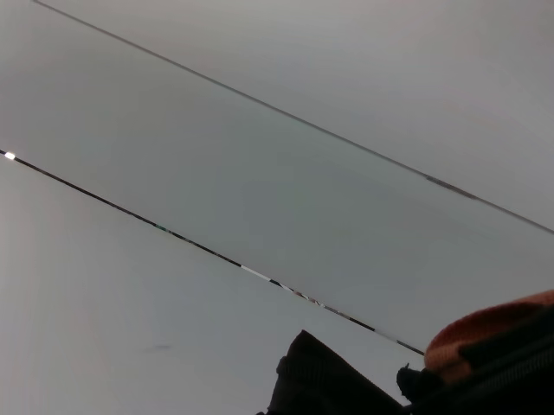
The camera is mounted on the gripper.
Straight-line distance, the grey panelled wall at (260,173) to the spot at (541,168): 321mm.
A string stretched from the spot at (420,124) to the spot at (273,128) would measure 168mm.
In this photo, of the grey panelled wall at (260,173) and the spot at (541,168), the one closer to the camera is the spot at (541,168).
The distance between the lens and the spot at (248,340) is 826mm.
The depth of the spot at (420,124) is 554mm.
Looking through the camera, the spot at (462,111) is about 528mm away.
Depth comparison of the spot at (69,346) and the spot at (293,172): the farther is the spot at (69,346).
